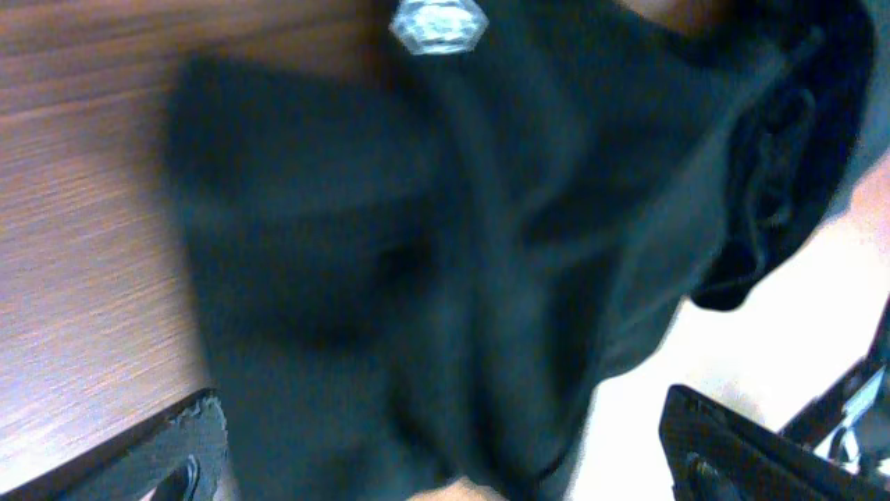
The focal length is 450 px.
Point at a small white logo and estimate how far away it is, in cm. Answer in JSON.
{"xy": [440, 27], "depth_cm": 14.8}
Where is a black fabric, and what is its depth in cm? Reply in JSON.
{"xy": [459, 230], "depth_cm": 16.8}
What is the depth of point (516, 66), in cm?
16.2
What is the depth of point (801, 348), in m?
0.439
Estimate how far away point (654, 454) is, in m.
0.350
